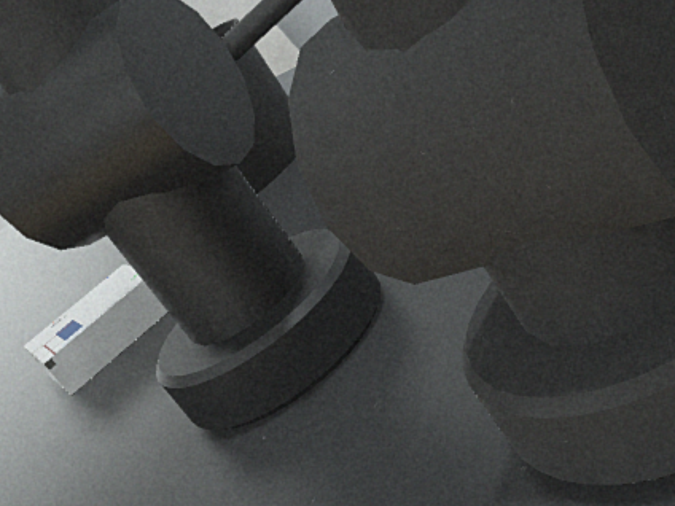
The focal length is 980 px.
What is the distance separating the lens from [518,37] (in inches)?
9.29

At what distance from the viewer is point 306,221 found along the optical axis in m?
0.660

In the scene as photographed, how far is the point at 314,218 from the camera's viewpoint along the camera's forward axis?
656mm

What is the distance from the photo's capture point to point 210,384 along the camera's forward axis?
17.73 inches

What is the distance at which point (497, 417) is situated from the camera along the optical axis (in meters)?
0.305

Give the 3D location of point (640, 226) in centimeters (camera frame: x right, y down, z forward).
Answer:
(8.4, -0.7, 27.0)

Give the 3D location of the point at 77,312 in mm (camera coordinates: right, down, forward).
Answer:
(-180, 41, 693)

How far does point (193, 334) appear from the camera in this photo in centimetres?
47.7

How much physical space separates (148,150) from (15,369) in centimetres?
43.2

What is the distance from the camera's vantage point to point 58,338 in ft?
2.189

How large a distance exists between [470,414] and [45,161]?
20.9cm

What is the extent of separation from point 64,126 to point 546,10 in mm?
248

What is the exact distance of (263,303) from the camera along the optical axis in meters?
0.462

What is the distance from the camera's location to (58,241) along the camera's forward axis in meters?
0.461

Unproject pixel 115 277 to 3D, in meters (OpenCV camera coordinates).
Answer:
(-0.159, 0.017, 0.712)
